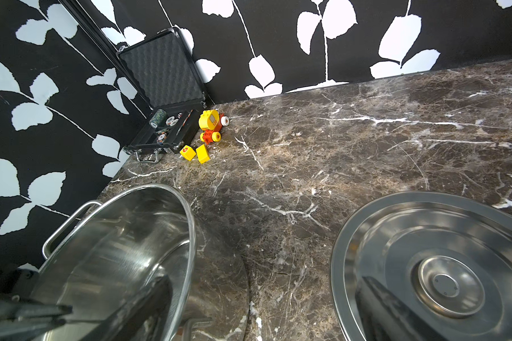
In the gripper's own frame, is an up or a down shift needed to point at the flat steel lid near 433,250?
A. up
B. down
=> B
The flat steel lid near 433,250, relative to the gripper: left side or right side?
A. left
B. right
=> B
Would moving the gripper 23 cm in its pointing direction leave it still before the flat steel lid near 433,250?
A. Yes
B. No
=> B
